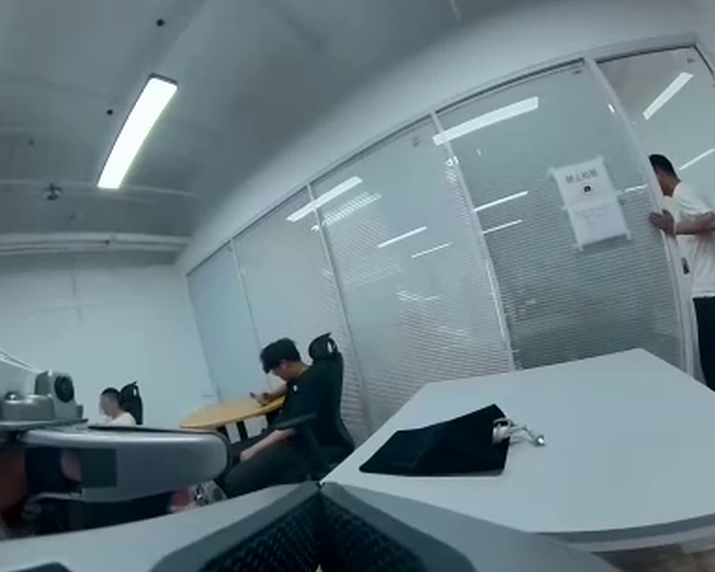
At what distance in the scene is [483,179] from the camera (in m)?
1.714

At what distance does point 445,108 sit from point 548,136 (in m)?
0.668

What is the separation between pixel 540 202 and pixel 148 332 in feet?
12.518

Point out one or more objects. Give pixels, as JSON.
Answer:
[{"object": "sheet", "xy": [591, 204]}, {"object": "glass wall", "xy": [503, 263]}]

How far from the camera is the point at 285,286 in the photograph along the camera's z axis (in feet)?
8.077

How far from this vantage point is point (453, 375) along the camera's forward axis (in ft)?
5.776

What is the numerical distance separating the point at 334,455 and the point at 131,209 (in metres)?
3.637

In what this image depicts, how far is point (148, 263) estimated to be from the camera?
3089mm

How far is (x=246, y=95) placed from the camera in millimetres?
2364

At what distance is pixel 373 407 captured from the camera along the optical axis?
202.0 cm

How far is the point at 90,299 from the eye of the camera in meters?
2.399

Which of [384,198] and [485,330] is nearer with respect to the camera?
[485,330]

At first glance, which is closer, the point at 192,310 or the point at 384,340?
the point at 384,340

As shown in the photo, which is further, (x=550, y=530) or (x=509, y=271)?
(x=509, y=271)

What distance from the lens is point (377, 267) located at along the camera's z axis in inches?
80.90

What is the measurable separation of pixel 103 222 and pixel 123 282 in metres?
0.751

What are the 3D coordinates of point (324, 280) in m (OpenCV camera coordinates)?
(-0.256, -0.049, 2.262)

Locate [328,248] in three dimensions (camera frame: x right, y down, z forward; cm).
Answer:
(-22.3, -29.6, 225.3)
